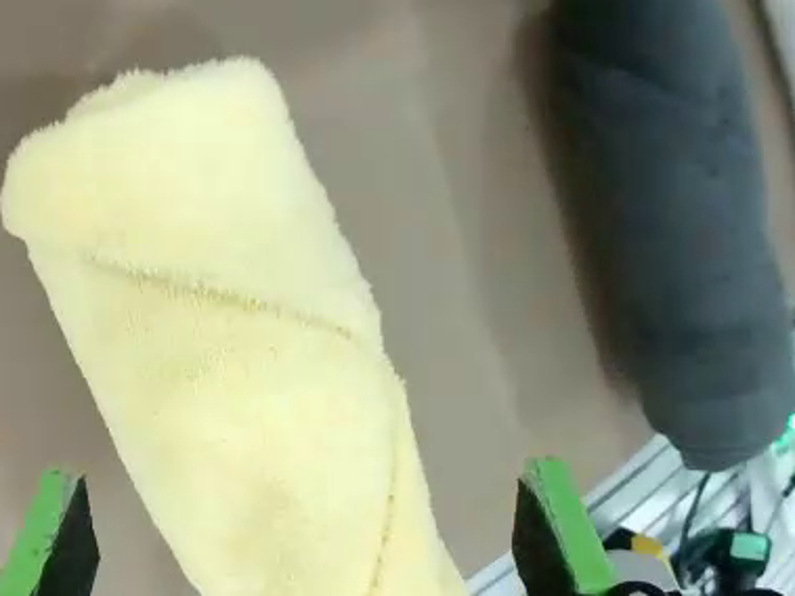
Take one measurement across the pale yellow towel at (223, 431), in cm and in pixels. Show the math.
Real size ≈ 7.7 cm
Opposite edges: (130, 478), (385, 351)
Size in pixels = √((385 − 130)² + (478 − 351)²) = 285 px
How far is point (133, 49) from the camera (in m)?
0.231
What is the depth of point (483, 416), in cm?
29.2
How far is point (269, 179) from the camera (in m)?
0.177
